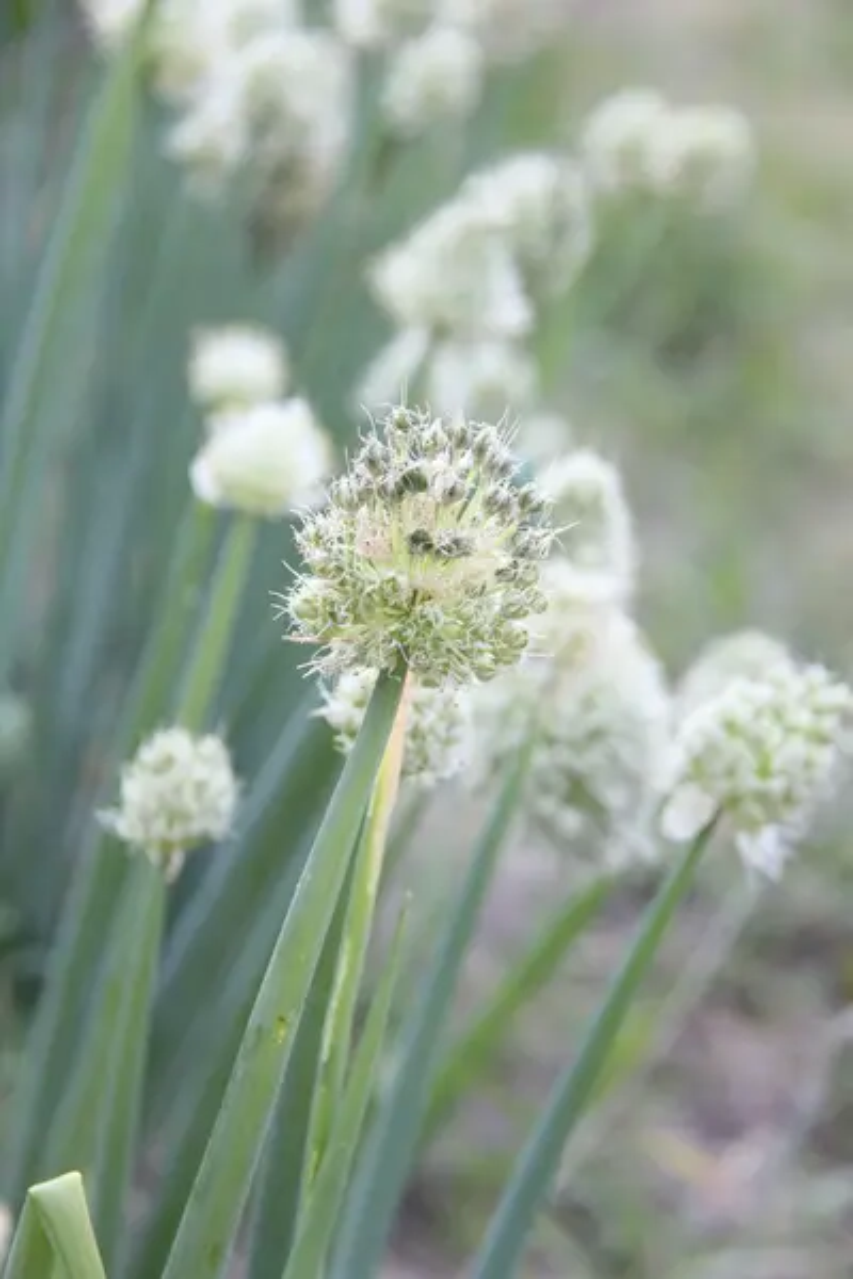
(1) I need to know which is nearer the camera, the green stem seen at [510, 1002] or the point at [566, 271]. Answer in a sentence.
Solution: In the depth comparison of the green stem seen at [510, 1002] and the point at [566, 271], the closer one is the green stem seen at [510, 1002].
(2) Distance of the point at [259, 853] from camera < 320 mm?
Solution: No
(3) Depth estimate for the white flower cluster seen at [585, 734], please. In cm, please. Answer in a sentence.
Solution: The z-distance from the camera to the white flower cluster seen at [585, 734] is 59 cm.
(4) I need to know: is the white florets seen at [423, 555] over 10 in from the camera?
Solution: Yes
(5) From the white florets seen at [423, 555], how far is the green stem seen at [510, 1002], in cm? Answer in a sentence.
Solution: The white florets seen at [423, 555] and the green stem seen at [510, 1002] are 25 cm apart.
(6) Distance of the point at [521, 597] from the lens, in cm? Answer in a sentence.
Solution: Looking through the camera, the point at [521, 597] is about 42 cm away.
